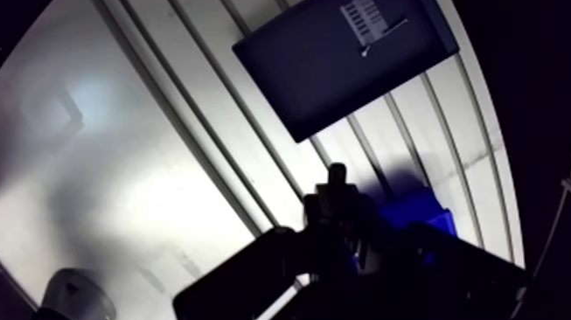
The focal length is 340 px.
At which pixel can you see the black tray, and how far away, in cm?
(318, 79), 35.5 cm

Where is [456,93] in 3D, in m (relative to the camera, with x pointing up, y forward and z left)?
(0.079, 0.358, -0.203)

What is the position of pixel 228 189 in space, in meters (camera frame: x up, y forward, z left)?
(-0.037, 0.421, 0.072)

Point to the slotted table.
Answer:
(126,163)

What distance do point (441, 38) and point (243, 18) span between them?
212 mm

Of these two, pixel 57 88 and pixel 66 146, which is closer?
pixel 57 88

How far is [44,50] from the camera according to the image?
1.114 feet

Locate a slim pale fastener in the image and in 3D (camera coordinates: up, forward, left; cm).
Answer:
(386, 35), at (13.4, 33.1, -10.8)

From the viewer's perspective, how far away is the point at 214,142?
1.308 ft

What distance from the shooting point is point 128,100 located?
366 millimetres

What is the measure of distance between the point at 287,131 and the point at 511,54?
128.8cm

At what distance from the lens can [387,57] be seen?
34.1 centimetres

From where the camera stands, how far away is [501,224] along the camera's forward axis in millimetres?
424

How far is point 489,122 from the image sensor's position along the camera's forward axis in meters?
0.37

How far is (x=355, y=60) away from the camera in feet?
1.13

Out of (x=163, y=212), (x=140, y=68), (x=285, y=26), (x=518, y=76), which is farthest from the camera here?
(x=518, y=76)

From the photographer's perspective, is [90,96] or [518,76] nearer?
[90,96]

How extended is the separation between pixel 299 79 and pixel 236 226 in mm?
202

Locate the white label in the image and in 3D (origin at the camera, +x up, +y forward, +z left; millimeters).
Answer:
[365,13], at (155, 324, -86)

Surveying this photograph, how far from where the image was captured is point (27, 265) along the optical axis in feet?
1.58

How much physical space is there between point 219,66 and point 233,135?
0.08 meters
